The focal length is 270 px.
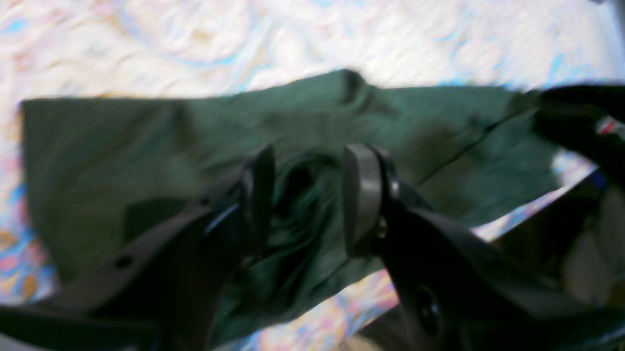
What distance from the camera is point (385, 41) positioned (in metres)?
0.251

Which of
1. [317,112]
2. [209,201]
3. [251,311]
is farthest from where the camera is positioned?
[317,112]

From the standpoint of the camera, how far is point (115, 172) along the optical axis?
0.160 meters

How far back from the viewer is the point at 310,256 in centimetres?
20.0

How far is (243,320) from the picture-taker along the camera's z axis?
7.29 inches

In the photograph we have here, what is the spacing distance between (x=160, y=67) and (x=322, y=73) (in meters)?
0.117

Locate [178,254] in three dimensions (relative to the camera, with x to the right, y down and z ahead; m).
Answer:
(-0.034, 0.019, 0.065)

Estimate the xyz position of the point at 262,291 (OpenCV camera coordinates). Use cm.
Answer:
(-3.9, 8.1, 19.0)

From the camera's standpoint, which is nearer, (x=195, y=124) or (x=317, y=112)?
(x=195, y=124)

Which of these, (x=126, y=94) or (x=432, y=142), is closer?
(x=126, y=94)

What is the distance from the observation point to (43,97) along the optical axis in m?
0.146

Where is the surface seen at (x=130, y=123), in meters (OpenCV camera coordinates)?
(-0.116, -0.035, 0.164)

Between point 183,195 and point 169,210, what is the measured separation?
0.041 feet

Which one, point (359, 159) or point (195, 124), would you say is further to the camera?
point (195, 124)

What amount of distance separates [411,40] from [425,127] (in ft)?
0.297

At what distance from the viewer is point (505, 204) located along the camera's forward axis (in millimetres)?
301

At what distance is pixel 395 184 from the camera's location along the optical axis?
0.088 metres

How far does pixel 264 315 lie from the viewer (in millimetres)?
190

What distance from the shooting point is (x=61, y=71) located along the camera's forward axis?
149 millimetres

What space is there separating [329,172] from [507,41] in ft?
1.069

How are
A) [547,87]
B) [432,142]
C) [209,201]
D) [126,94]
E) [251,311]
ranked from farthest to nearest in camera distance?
1. [547,87]
2. [432,142]
3. [251,311]
4. [126,94]
5. [209,201]

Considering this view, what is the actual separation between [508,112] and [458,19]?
0.123m

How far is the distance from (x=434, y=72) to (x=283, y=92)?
17.4 centimetres
